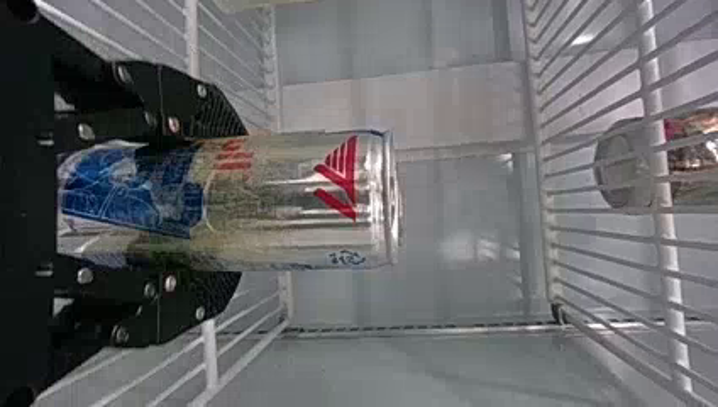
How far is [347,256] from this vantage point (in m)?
0.128

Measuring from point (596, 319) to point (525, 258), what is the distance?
118mm

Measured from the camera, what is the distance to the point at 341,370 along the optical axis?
0.969 ft

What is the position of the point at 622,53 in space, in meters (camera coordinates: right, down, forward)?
(0.265, -0.153, 0.375)

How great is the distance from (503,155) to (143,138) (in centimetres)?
35.9

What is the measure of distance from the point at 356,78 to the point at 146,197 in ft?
1.072

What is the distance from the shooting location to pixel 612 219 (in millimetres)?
384

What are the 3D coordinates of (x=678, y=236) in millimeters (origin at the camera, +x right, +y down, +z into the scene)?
(333, 37, 387)

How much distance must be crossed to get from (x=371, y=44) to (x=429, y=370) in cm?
34.3

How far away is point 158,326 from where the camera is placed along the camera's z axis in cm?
12.4

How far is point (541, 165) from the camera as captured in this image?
1.208ft

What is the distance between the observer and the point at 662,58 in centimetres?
36.9

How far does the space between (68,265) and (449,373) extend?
25.6 centimetres

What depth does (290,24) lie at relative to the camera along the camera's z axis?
434mm

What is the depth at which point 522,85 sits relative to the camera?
1.260ft

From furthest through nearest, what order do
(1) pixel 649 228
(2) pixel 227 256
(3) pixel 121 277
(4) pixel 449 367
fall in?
(1) pixel 649 228
(4) pixel 449 367
(2) pixel 227 256
(3) pixel 121 277

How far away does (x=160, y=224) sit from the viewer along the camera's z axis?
138 millimetres

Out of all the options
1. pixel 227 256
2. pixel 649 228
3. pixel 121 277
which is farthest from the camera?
pixel 649 228

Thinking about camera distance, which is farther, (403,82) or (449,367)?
(403,82)

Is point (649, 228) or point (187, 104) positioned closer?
point (187, 104)

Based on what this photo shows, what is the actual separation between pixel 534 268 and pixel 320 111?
11.53 inches

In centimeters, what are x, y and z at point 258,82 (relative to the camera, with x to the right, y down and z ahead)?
(-12.1, -13.6, 41.6)

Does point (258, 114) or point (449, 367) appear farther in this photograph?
point (258, 114)
